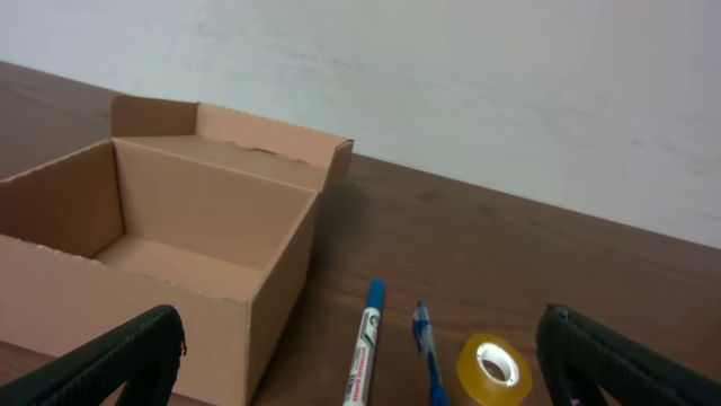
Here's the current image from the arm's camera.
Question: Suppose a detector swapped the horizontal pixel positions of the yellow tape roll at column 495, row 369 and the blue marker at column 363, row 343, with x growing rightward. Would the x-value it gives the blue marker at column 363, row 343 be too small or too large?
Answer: Too large.

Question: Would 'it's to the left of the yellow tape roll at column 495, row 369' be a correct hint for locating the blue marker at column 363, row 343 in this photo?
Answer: Yes.

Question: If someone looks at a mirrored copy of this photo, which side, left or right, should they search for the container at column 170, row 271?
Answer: Right.

